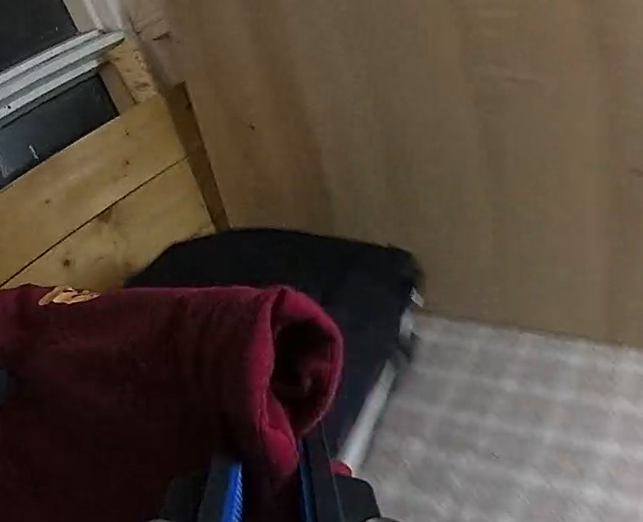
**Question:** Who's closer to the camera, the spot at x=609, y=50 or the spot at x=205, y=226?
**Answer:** the spot at x=609, y=50

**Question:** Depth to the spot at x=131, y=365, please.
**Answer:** around 4.8 inches

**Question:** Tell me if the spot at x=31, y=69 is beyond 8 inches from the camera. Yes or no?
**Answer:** yes

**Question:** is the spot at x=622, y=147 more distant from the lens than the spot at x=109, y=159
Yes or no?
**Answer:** no

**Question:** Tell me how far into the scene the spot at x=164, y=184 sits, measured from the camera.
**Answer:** around 23.5 inches

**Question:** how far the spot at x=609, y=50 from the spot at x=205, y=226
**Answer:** around 19.7 inches

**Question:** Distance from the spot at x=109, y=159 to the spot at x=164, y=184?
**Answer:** around 3.0 inches

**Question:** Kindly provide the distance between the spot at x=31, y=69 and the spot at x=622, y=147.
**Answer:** around 24.0 inches

